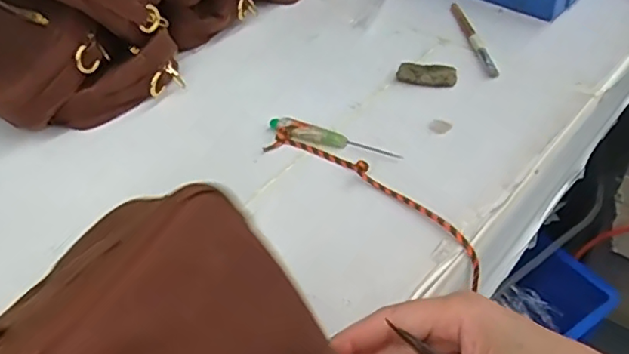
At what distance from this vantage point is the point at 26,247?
1.474ft

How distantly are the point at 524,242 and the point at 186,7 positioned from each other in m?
0.38

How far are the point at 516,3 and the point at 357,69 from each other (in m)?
0.20

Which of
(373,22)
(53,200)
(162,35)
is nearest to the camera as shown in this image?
(53,200)

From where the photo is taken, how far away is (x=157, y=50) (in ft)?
1.82

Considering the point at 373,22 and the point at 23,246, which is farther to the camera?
the point at 373,22

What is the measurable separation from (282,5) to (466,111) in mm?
264

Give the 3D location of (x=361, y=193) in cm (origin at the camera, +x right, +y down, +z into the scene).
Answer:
(3.6, 1.3, 45.0)

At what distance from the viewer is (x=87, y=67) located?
0.51 metres

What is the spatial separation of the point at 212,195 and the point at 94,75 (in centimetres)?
35.0

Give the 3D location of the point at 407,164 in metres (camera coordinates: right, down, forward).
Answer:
(0.072, -0.009, 0.458)

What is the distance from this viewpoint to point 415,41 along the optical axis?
0.59 m

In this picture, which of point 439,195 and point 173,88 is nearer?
point 439,195

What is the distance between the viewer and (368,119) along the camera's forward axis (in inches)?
20.21

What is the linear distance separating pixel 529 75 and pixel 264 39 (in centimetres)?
26.8

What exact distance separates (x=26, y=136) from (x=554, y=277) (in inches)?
36.94

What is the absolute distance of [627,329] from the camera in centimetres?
118.9

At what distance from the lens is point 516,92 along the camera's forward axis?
1.711 ft

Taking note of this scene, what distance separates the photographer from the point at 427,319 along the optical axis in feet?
0.95

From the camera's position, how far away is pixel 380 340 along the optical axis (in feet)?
0.96

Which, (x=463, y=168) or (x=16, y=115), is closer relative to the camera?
(x=463, y=168)

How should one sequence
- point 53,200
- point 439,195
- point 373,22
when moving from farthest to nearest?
point 373,22, point 53,200, point 439,195

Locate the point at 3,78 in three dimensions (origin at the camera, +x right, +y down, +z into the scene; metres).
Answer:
(-0.254, -0.080, 0.511)
